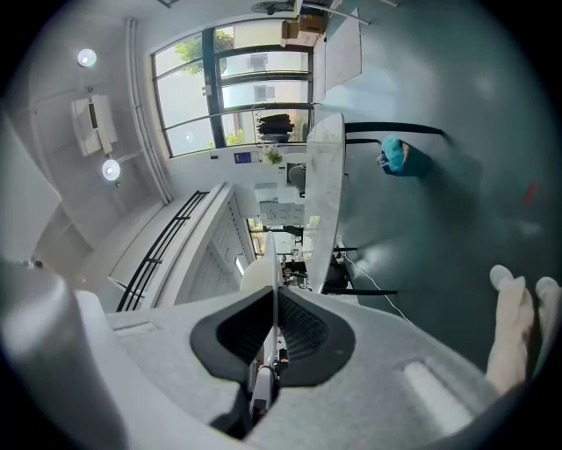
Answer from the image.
the table at [322, 175] camera depth (metres) = 0.70
Euclidean the table at [322, 175]–the spot at pixel [256, 152] (metres) = 3.16
camera-to-spot at pixel [256, 152] distance (metres) = 3.28
z offset the spot at pixel [257, 216] from the spot at pixel [226, 217] (metres) = 0.66
the spot at pixel [156, 200] rearward offset from the spot at pixel [280, 141] (metres) = 0.50
